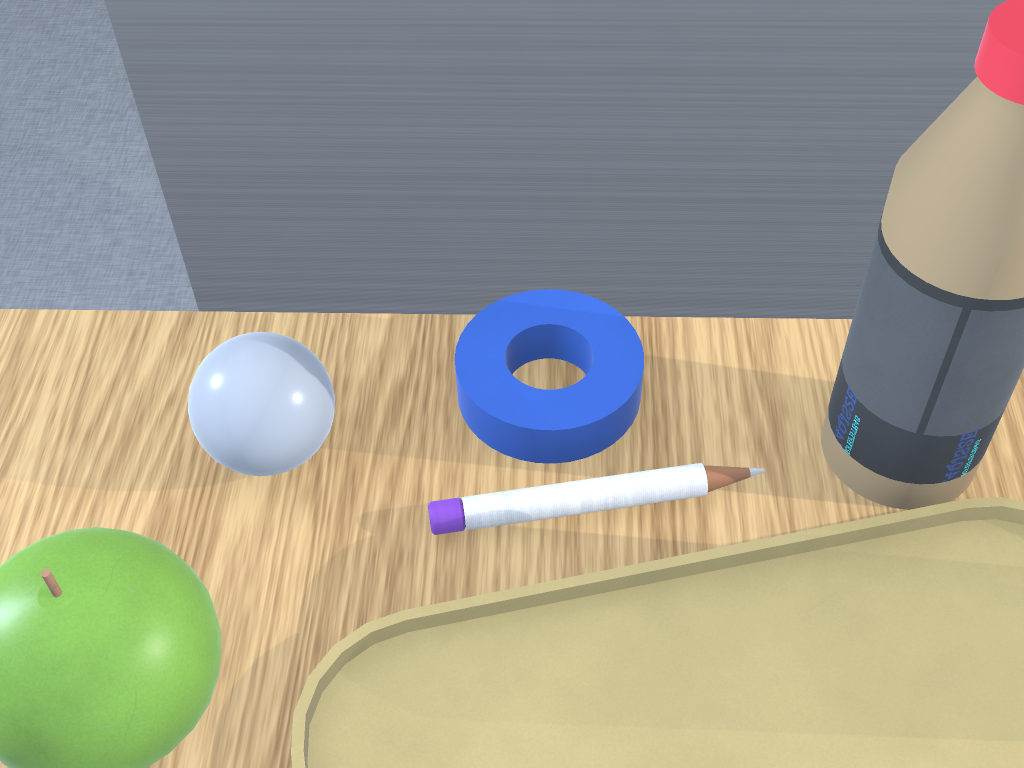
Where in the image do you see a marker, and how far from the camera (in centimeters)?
(581, 496), 40.9 centimeters

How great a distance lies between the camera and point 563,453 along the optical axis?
42.8cm

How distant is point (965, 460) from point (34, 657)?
0.948 feet

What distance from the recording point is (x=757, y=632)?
0.383m

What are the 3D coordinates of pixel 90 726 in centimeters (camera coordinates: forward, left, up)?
(31.6, 11.0, -8.9)

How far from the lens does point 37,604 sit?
12.65 inches

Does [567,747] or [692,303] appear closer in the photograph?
[567,747]

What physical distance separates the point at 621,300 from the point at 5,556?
1.859 feet

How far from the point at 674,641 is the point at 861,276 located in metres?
0.557

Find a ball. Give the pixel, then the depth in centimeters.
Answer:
[261, 404], 39.5 centimeters

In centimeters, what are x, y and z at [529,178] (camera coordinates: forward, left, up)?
(81.8, -1.2, 13.8)

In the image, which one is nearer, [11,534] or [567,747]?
[567,747]

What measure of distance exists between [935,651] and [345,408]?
219 millimetres

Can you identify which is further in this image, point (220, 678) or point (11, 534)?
point (11, 534)

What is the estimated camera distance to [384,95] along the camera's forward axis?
0.771m

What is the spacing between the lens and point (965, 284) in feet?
1.106

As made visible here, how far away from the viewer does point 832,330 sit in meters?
0.471

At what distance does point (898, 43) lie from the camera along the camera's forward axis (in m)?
0.730

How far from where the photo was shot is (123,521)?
41.9 centimetres
